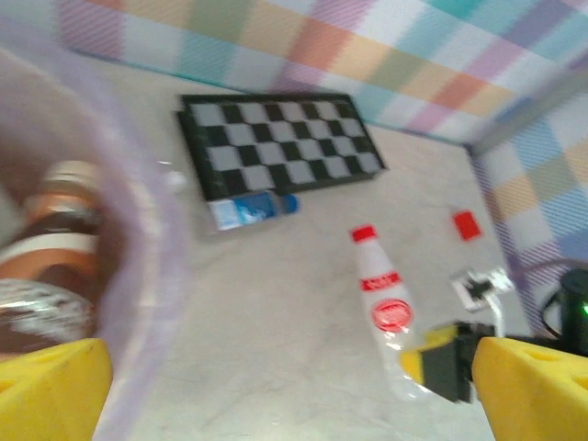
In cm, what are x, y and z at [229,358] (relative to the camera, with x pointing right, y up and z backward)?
(-7.7, -17.7, -46.5)

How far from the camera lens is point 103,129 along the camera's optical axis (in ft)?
0.616

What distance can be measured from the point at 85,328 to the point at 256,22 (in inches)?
21.38

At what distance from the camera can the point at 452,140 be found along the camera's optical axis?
0.932 m

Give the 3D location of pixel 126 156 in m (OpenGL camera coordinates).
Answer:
(-0.087, 0.035, -0.192)

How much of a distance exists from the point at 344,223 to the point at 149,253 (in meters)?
0.495

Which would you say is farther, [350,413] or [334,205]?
[334,205]

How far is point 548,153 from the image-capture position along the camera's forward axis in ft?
2.670

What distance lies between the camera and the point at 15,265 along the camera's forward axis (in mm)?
167

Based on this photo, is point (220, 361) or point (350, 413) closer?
point (220, 361)

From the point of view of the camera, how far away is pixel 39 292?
0.513ft

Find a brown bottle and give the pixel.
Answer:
(55, 266)

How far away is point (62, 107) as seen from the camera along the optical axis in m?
0.184

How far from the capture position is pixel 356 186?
69.4 cm

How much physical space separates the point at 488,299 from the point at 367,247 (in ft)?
0.450

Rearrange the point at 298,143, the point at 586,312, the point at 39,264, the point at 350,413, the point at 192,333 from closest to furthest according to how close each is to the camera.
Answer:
the point at 39,264 → the point at 586,312 → the point at 192,333 → the point at 350,413 → the point at 298,143

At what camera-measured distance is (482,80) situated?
74.7 cm

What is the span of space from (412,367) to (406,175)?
0.488 meters
